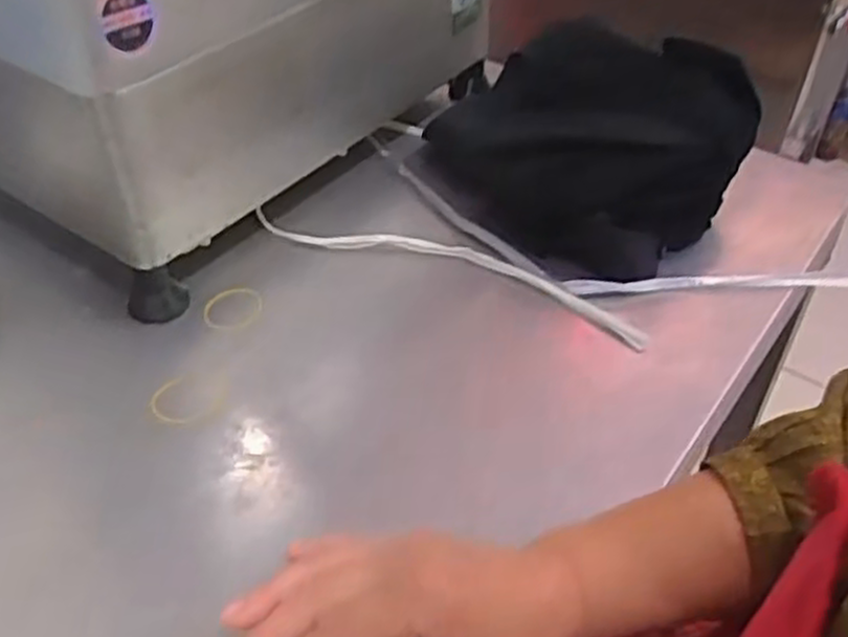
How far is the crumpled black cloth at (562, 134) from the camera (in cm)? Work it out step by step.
Edges: (459, 100), (685, 248)
Actual size ≈ 20.7 cm
Size in pixels = √((685 - 459)² + (248 - 100)²) = 270 px
Focal length ≈ 840 px
Depth = focal length × actual size / size in pixels = 840 × 20.7 / 270 = 64.4 cm
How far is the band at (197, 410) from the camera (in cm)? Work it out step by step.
Edges: (150, 398), (227, 398)
Actual size ≈ 4.7 cm
Size in pixels = 227 - 150 = 77 px
Depth = focal length × actual size / size in pixels = 840 × 4.7 / 77 = 51.3 cm
